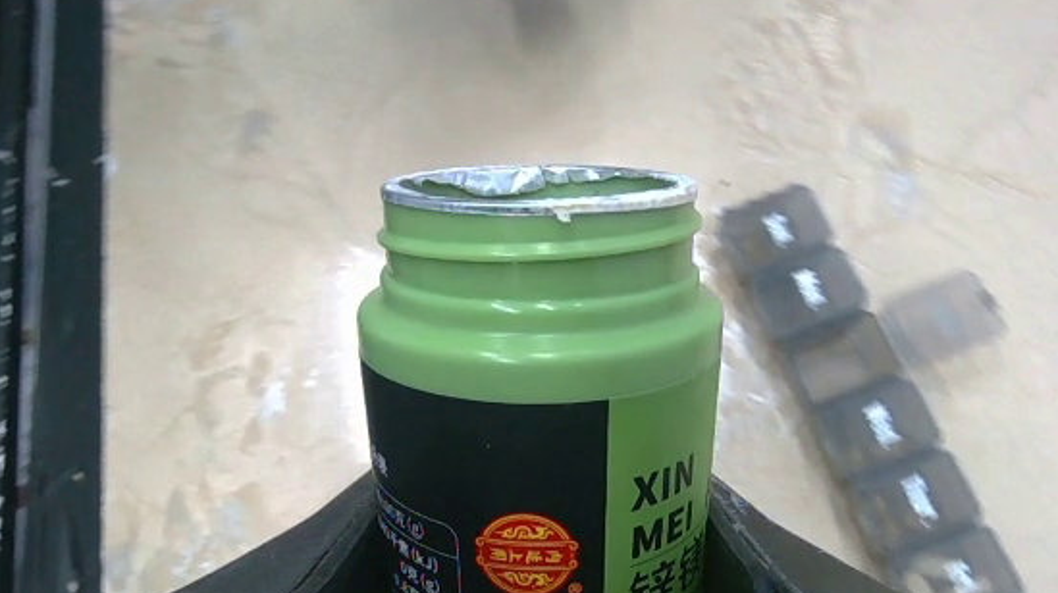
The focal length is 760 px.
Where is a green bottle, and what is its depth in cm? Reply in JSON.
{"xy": [540, 326], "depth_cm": 8.6}
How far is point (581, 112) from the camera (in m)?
0.337
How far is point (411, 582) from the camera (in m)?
0.103
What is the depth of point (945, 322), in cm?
27.8
